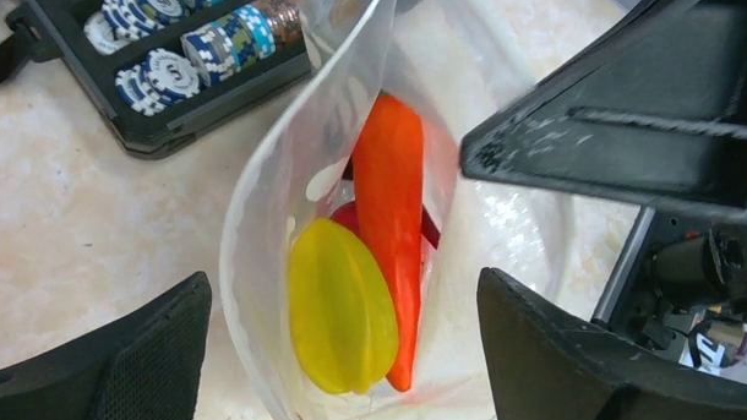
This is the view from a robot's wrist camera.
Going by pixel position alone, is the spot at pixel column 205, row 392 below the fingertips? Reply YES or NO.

YES.

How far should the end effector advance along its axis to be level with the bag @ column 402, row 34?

8.5 cm.

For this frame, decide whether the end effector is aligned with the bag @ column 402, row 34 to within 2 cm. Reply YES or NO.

NO.

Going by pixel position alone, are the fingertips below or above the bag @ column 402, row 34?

Below.

